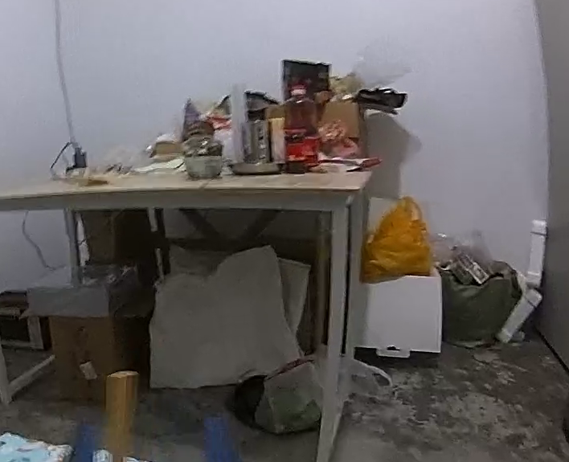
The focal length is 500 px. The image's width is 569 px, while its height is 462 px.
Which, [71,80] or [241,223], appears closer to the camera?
[241,223]

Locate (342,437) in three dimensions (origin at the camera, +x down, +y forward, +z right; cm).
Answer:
(58.3, 135.1, 19.2)

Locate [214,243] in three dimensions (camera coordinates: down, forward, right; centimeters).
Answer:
(5.2, 211.0, -29.7)

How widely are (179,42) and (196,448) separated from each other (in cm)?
195.9

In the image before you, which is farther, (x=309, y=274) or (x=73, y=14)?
(x=73, y=14)

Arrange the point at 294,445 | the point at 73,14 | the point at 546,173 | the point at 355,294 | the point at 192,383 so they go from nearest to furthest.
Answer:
the point at 294,445 < the point at 192,383 < the point at 355,294 < the point at 546,173 < the point at 73,14

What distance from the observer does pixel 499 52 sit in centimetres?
208.2

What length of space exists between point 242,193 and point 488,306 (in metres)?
1.35

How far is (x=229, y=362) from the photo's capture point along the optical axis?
5.361 feet

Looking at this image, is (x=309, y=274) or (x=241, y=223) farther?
(x=241, y=223)

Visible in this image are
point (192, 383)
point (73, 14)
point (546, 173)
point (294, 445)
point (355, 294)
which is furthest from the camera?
point (73, 14)

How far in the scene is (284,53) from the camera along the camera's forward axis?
90.48 inches

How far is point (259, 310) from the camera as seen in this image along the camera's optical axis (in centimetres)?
167.0

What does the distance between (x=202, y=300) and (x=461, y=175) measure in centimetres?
136.0

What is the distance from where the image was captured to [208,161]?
1.39 metres

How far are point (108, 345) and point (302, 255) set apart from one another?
79.8 centimetres

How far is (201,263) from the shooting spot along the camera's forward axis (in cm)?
174.0

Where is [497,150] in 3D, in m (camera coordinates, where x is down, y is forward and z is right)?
(-0.398, 2.158, 1.011)

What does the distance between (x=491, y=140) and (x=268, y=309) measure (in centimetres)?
134.6

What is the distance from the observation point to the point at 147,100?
2.47m

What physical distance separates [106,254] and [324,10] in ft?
5.05

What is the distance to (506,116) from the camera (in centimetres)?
212.4

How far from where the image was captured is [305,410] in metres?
1.35
